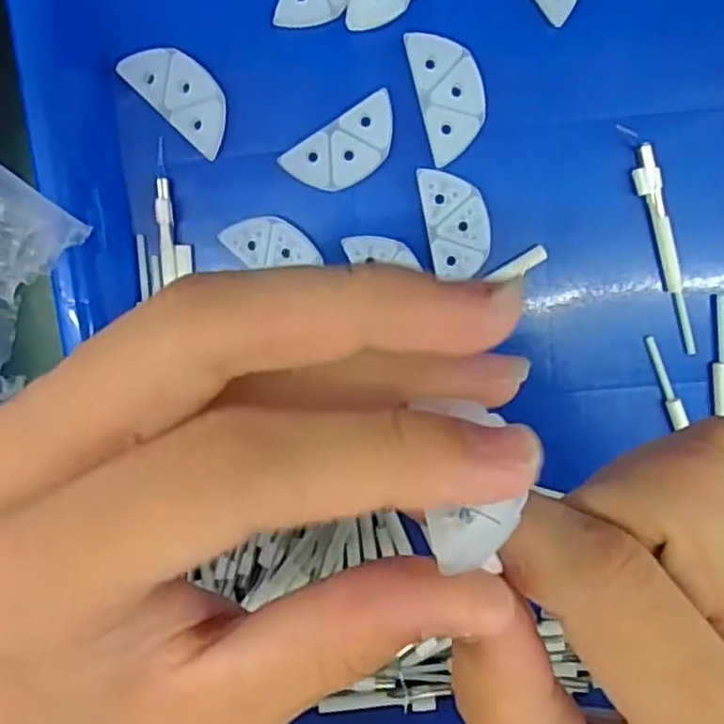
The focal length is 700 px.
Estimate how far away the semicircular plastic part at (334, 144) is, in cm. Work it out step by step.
Endpoints: (282, 168), (389, 95)
Physical span ≈ 4.1 cm
Span in the image = √((389 − 282)² + (168 − 95)²) = 130 px
Depth = focal length × physical span ÷ span in the image = 700 × 4.1 ÷ 130 = 22.1 cm
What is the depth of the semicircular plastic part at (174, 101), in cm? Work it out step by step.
Endpoints: (119, 61), (217, 154)
Physical span ≈ 4.3 cm
Span in the image = √((217 − 119)² + (154 − 61)²) = 135 px
Depth = focal length × physical span ÷ span in the image = 700 × 4.3 ÷ 135 = 22.3 cm
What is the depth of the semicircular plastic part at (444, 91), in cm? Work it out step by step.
Endpoints: (414, 32), (447, 165)
Physical span ≈ 4.3 cm
Span in the image = √((447 − 414)² + (165 − 32)²) = 137 px
Depth = focal length × physical span ÷ span in the image = 700 × 4.3 ÷ 137 = 22.0 cm
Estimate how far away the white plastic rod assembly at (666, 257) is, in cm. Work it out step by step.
Endpoints: (643, 143), (688, 355)
Physical span ≈ 7.0 cm
Span in the image = √((688 − 643)² + (355 − 143)²) = 217 px
Depth = focal length × physical span ÷ span in the image = 700 × 7.0 ÷ 217 = 22.6 cm
